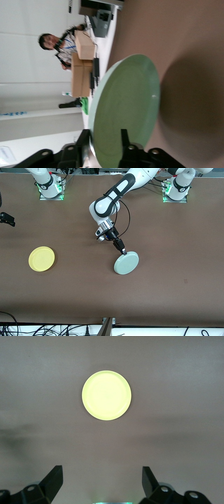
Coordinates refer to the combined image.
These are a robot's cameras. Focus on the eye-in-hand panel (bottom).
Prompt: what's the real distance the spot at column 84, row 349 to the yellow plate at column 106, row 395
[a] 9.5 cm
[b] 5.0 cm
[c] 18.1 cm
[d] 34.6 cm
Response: c

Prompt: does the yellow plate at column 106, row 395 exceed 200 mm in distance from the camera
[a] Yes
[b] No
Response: a

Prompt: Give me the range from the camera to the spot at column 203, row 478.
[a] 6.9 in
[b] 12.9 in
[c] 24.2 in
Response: c

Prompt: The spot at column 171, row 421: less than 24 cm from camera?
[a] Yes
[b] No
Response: b

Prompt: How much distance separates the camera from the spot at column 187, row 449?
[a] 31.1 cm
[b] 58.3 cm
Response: b

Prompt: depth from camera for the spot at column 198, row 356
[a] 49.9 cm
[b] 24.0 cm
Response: a

